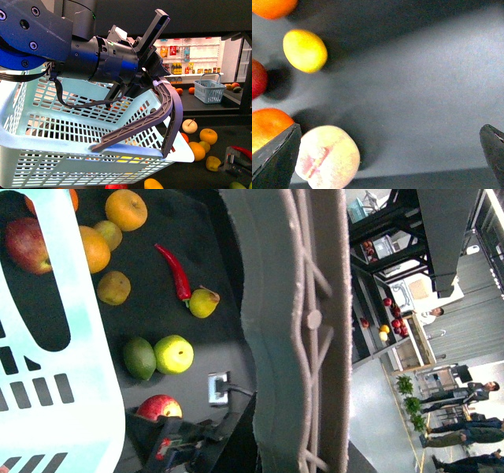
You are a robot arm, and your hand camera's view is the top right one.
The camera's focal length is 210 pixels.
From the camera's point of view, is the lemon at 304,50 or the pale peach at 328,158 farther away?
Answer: The lemon is deeper.
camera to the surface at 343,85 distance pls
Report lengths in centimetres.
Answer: 31.9 cm, roughly.
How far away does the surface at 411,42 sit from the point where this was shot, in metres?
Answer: 0.280 m from the camera.
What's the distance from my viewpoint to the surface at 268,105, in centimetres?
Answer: Around 38.0 cm.
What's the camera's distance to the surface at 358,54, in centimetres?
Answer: 31.2 cm.
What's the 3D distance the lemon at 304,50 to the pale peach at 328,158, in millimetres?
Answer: Somewhere around 151 mm.
